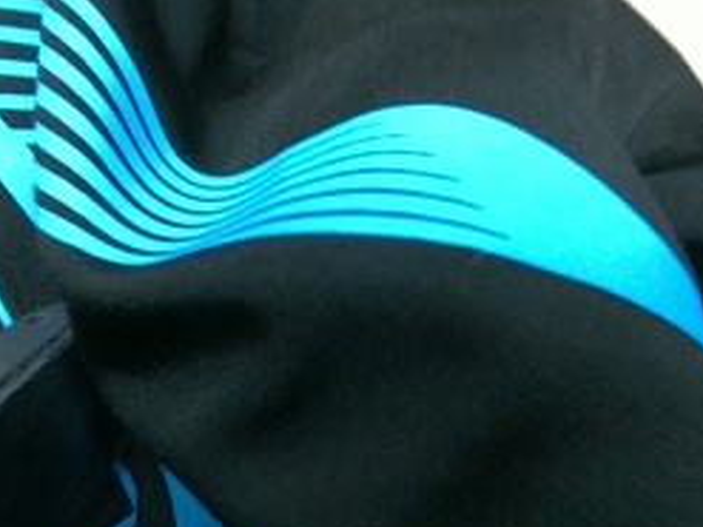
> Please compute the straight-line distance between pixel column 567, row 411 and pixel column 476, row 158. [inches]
around 1.1 in
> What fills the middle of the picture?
It is dark fabric with a bright blue wavy stripe design, probably a garment.
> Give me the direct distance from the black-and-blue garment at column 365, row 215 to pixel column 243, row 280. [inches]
around 0.6 in
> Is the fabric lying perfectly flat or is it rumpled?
It is rumpled, with soft folds.
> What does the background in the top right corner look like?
A plain, whitish surface
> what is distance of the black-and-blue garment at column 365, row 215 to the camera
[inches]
around 2.7 in
